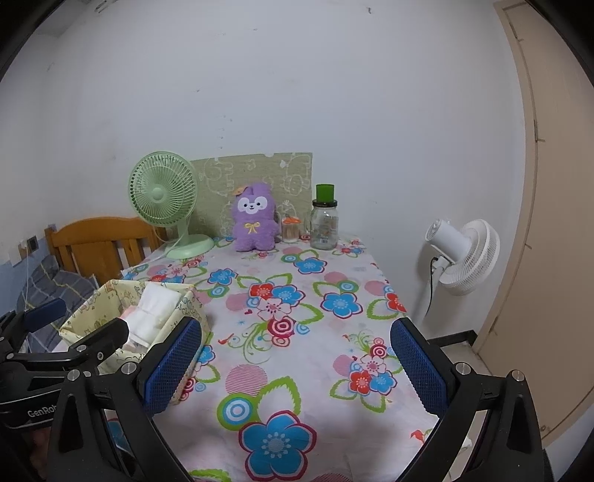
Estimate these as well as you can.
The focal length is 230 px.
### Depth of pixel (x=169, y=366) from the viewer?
7.4 cm from the camera.

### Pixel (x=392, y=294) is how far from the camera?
46.3 cm or so.

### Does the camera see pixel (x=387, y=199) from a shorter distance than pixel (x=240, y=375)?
No

